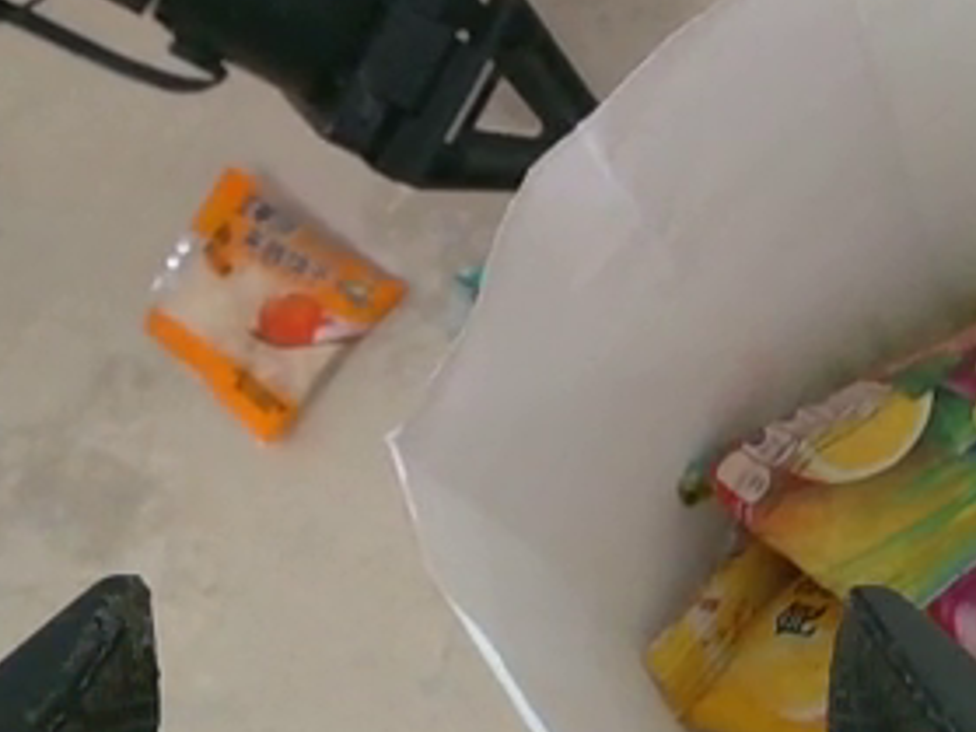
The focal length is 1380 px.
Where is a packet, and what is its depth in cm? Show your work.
Pixel: (264, 292)
Edges: (207, 381), (320, 225)
Size in the image = sqrt((320 - 207)^2 + (381 - 225)^2) = 193 px
Real size ≈ 7.4 cm
Depth = focal length * real size / size in the image = 1380 * 7.4 / 193 = 52.9 cm
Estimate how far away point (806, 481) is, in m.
0.262
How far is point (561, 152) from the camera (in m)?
0.207
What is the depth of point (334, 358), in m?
0.524
